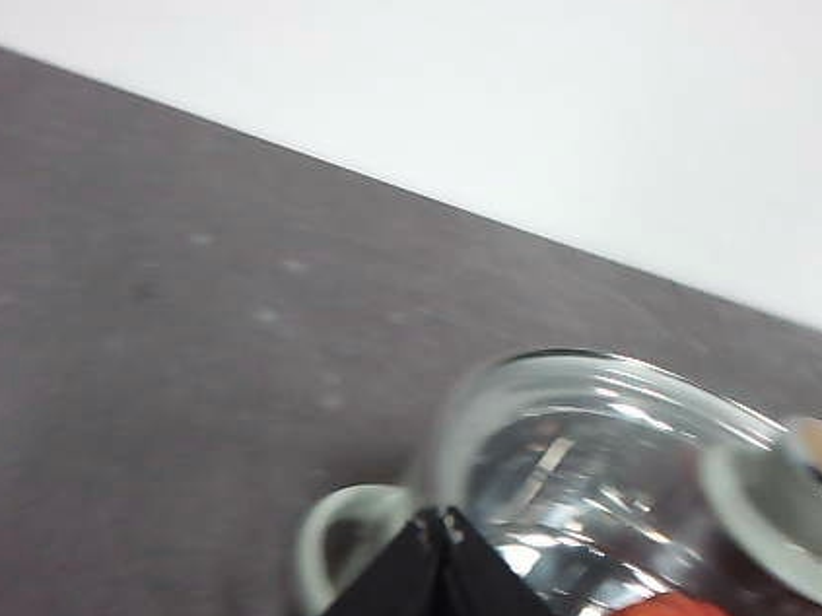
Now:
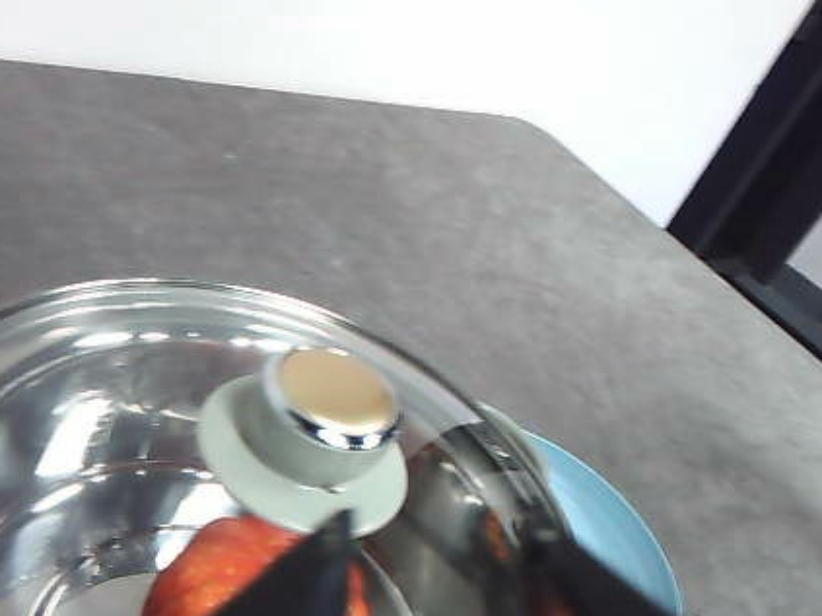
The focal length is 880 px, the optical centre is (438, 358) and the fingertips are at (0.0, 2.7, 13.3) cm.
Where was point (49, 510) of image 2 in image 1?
[528, 544]
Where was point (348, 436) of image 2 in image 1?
out of view
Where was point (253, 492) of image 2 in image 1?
[746, 532]
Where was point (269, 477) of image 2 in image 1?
[762, 525]
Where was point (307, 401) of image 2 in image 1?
out of view
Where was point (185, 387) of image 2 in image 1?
[652, 489]
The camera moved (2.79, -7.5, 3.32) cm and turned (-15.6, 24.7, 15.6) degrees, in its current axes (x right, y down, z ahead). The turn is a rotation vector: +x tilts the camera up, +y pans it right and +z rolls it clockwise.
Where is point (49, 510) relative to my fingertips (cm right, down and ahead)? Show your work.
Match in image 1: (528, 544)
Lens distortion: small
Without the rotation = (528, 544) rotated by (15.6, -24.7, -15.6) degrees = (157, 325)
Parallax in y = 325 - 510 = -185 px
Pixels from centre = 325 - 358 = -33 px
Depth = (focal length * move down - pixels from centre * move ahead) / parallax = (880 * (-7.5) - (-33) * 3.32) / (-185) = (-6600 - (-109.56)) / (-185) = -6490.44 / (-185) = 35.1 cm
Right of the camera = (x - centre x) * depth / focal length = (49 - 438) * 35.1 / 880 = -15.5 cm
Down from the camera = (y - centre y) * depth / focal length = (510 - 358) * 35.1 / 880 = 6.1 cm
From the fingertips = (right, down, depth) - fingertips = (-15.5, 6.1, 35.1) - (0.0, 2.7, 13.3) = (-15.5, 3.4, 21.8) cm
Would closing now pinch that exact spot? no
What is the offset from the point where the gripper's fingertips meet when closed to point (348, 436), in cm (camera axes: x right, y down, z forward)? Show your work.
Match in image 1: out of view, so can't triangulate
Estimated depth ≈ 26.0 cm
Right of the camera = (x - centre x) * depth / focal length = (348 - 438) * 26.0 / 880 = -2.7 cm
Down from the camera = (y - centre y) * depth / focal length = (436 - 358) * 26.0 / 880 = 2.3 cm
From the fingertips = (right, down, depth) - fingertips = (-2.7, 2.3, 26.0) - (0.0, 2.7, 13.3) = (-2.7, -0.4, 12.7) cm
Would closing now pinch that exact spot? no
